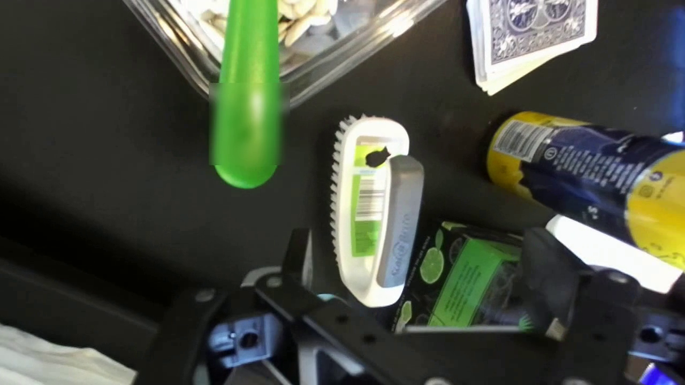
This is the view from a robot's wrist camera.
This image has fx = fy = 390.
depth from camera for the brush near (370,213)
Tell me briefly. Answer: Looks like 223 mm.
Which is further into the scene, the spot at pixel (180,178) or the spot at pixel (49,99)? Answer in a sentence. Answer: The spot at pixel (180,178) is farther.
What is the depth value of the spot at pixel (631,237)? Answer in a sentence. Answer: I'd estimate 192 mm.
